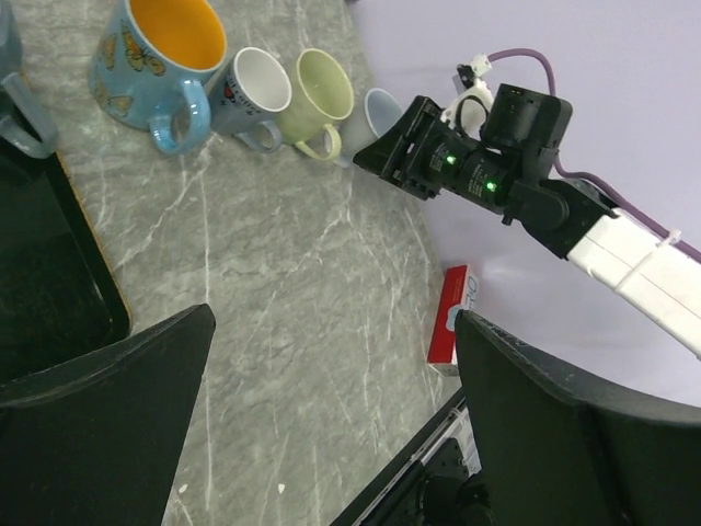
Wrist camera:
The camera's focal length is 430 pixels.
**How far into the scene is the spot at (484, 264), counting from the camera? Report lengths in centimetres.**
75.2 cm

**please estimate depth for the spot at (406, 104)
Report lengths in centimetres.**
75.2 cm

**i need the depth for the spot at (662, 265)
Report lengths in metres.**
0.350 m

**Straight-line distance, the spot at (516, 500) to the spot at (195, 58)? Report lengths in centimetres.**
41.8 cm

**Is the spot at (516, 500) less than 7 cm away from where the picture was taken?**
No

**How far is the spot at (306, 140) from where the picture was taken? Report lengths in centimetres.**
54.7 cm

